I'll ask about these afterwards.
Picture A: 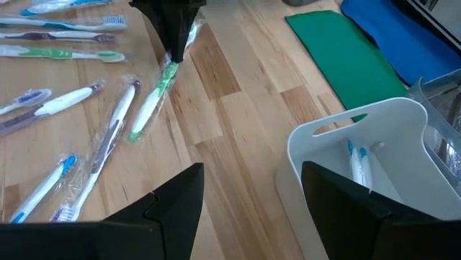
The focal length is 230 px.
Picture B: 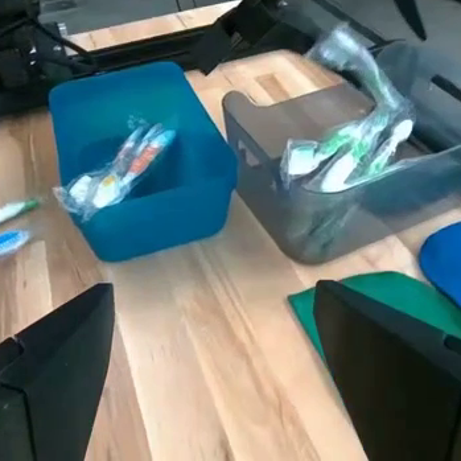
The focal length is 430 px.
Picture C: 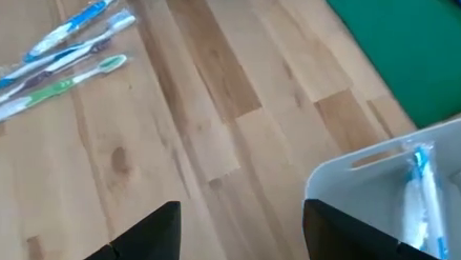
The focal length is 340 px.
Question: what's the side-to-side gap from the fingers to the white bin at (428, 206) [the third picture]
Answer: Right 5.0 inches.

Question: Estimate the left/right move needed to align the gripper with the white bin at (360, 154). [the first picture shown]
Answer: Right 4.7 inches.

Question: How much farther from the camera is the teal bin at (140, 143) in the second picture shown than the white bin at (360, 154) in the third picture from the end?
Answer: 5.9 inches.

